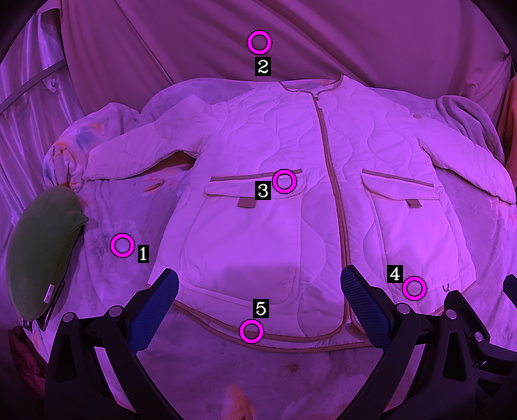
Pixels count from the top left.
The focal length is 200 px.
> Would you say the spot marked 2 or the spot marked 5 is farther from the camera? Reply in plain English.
The more distant is the spot marked 2.
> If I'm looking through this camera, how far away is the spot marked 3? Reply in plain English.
Roughly 0.31 m from the viewpoint.
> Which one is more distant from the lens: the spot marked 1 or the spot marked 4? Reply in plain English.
The spot marked 1 is more distant.
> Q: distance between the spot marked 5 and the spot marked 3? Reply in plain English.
About 0.22 m, straight-line.
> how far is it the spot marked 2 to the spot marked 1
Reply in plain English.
I'd say 0.57 m.
